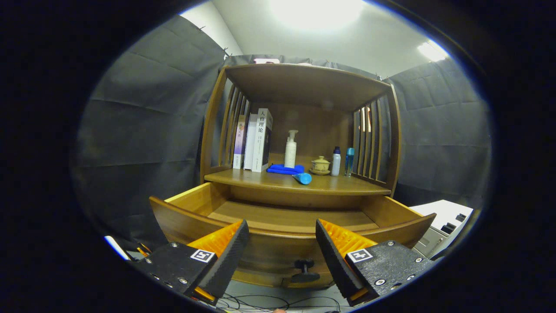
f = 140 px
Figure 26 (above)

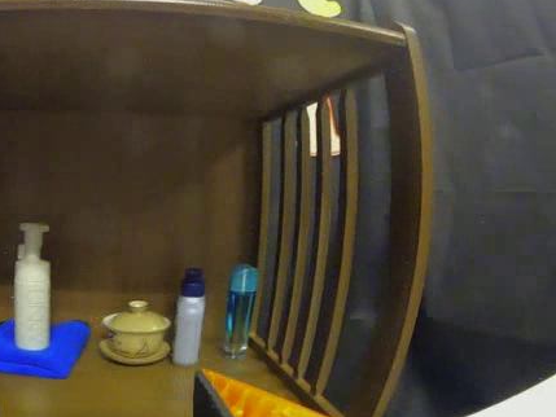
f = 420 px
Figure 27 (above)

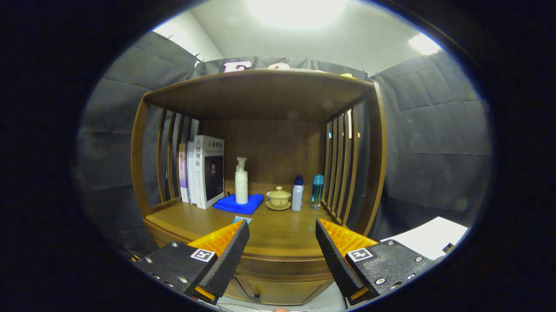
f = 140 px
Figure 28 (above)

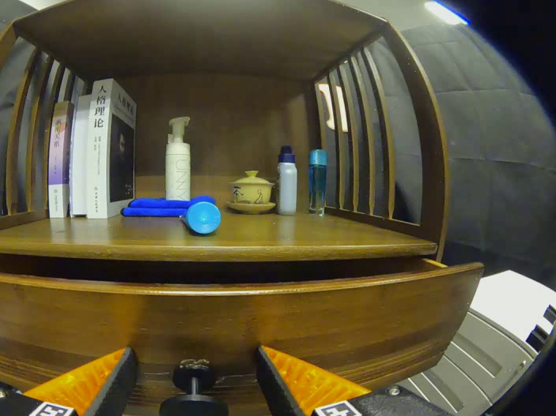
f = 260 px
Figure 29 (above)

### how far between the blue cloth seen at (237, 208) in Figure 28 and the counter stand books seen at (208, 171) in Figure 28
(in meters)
My estimate is 0.165 m.

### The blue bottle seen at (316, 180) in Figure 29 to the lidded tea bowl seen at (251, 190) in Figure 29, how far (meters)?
It's about 0.140 m.

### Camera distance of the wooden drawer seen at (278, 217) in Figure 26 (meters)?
0.370 m, roughly.

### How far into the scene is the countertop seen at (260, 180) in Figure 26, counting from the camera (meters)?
Roughly 0.372 m.

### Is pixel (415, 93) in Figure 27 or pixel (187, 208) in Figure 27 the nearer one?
Pixel (415, 93) in Figure 27, by the look of it.

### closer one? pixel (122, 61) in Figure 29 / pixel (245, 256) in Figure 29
That would be pixel (245, 256) in Figure 29.

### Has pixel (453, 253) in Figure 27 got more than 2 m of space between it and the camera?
No.

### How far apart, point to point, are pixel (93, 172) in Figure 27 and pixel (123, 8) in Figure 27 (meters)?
Just about 0.357 m.

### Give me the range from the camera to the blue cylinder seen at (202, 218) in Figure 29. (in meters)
Estimated at 0.233 m.

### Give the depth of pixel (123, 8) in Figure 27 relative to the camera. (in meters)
0.226 m.

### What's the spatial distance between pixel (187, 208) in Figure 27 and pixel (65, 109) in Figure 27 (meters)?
They're about 0.230 m apart.

